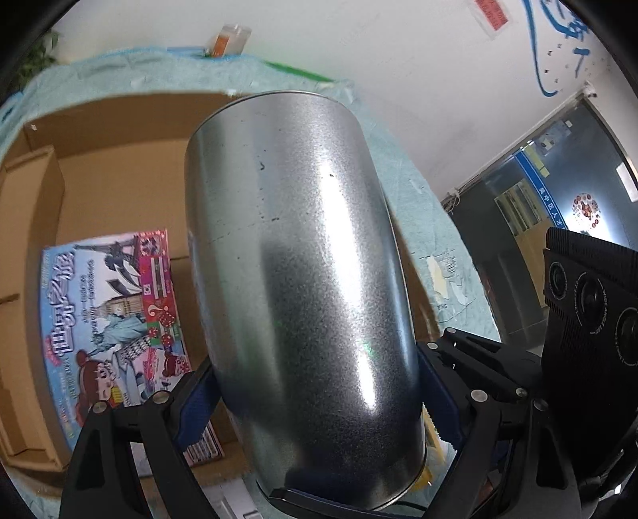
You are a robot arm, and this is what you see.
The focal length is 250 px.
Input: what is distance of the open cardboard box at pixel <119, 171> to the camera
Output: 8.3in
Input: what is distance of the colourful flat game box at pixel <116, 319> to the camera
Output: 5.7in
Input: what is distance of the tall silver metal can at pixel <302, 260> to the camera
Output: 2.8in
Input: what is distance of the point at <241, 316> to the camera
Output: 2.9in
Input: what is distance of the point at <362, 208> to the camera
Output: 3.3in
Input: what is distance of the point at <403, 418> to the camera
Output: 3.0in
